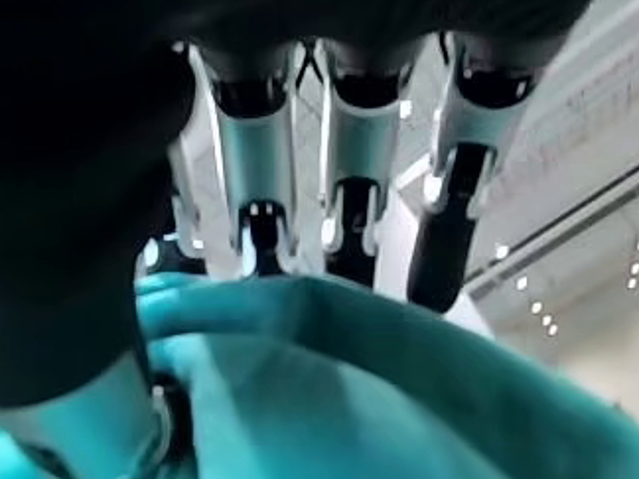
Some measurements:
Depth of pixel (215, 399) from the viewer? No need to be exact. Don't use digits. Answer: Eighty-eight millimetres
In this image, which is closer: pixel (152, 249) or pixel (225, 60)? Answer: Pixel (225, 60)
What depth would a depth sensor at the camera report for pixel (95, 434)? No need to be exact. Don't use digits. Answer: Seventy-five millimetres
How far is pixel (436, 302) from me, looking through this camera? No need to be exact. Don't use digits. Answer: One hundred sixty-six millimetres
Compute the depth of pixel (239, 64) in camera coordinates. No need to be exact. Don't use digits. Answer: One hundred twelve millimetres
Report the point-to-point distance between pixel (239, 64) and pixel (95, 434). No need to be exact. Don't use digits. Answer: Sixty-eight millimetres
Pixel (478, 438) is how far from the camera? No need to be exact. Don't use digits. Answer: One hundred two millimetres
